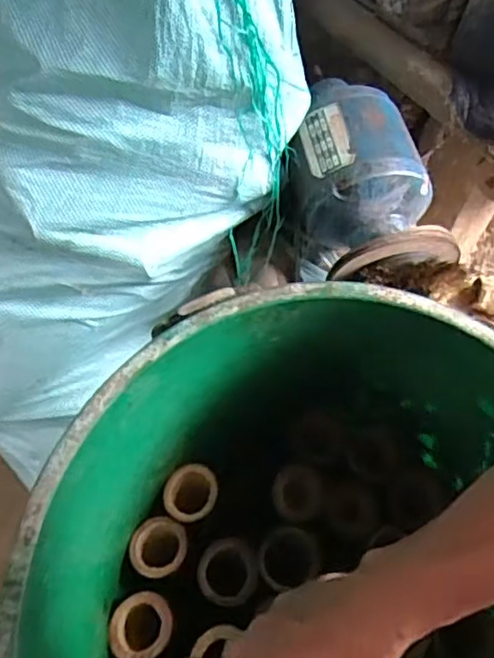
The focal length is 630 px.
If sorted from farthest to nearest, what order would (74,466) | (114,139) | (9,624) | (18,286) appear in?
(18,286) > (114,139) > (74,466) > (9,624)

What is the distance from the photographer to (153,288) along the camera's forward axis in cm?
74.2

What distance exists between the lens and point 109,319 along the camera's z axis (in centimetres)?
75.6

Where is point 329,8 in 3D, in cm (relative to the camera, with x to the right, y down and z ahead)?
(10.7, -41.8, 76.2)

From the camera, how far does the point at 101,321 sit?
0.753 metres

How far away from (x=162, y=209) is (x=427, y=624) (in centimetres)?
42.8

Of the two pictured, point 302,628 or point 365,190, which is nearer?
point 302,628

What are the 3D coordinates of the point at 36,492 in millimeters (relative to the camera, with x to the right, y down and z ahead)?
(-146, 109, 486)

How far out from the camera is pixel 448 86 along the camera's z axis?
71.4 centimetres

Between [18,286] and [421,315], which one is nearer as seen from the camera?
[421,315]

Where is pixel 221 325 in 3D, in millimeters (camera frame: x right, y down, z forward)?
(-20, -6, 546)

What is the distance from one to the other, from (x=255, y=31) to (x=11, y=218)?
1.013ft

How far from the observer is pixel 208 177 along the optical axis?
627 mm

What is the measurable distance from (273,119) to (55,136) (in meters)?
0.209

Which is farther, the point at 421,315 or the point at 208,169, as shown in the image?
the point at 208,169

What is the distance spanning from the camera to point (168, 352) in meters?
0.535

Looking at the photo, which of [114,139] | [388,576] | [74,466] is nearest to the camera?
[388,576]

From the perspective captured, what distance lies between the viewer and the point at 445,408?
0.662 metres

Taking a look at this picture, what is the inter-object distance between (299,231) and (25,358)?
0.350m

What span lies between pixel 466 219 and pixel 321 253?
362mm

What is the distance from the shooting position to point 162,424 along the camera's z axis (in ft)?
2.070

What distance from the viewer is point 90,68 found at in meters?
0.515

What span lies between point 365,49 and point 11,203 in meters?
0.484
